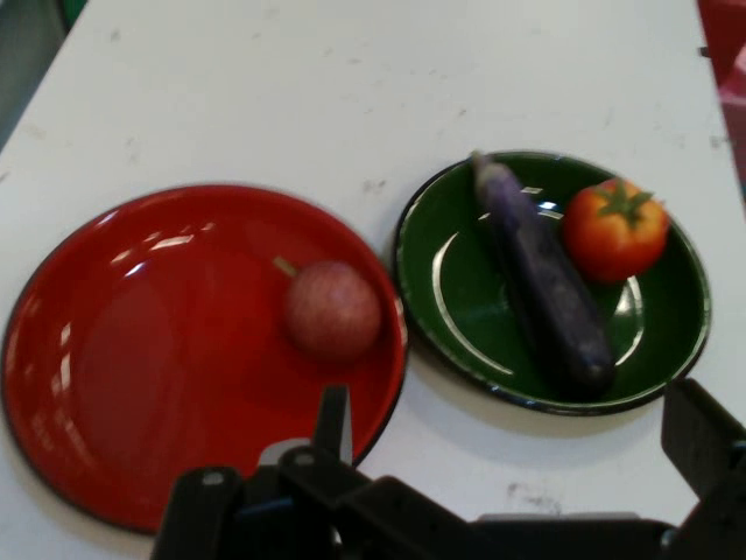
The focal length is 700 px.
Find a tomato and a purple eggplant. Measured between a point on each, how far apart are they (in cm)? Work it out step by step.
Tomato: pixel (614, 226), depth ≈ 49.0 cm
Purple eggplant: pixel (561, 321), depth ≈ 46.9 cm
Difference across the image ≈ 7.7 cm
Depth difference = 49.0 - 46.9 = 2.1 cm
Distance = sqrt(difference across the image^2 + depth difference^2) = sqrt(7.7^2 + 2.1^2) = 8.0 cm
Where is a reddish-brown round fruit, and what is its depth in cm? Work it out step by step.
Location: (332, 308)
Opposite edges: (332, 261), (332, 359)
Size in the image = 359 - 261 = 98 px
True size ≈ 6.3 cm
Depth = focal length * true size / size in the image = 700 * 6.3 / 98 = 45.0 cm
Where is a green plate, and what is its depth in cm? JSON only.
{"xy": [449, 279], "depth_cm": 52.2}
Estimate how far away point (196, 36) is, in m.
0.661
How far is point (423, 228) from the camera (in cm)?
52.6
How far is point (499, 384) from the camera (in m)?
0.447
